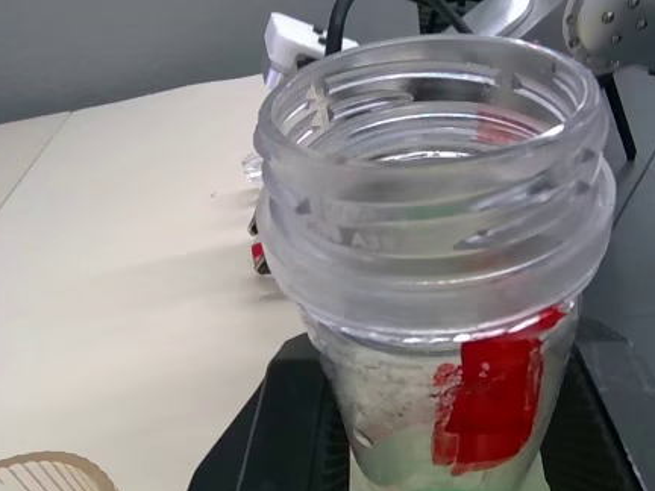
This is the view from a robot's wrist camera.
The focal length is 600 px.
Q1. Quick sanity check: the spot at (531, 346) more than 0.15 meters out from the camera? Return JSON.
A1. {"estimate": false}

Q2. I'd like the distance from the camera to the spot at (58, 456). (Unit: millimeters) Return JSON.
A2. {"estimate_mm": 171}

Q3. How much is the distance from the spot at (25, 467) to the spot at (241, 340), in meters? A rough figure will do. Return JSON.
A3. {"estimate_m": 0.16}

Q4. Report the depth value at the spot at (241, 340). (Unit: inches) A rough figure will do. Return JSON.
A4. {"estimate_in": 13}

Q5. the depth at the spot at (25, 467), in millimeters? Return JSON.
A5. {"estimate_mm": 170}

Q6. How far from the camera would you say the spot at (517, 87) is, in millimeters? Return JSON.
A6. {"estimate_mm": 70}

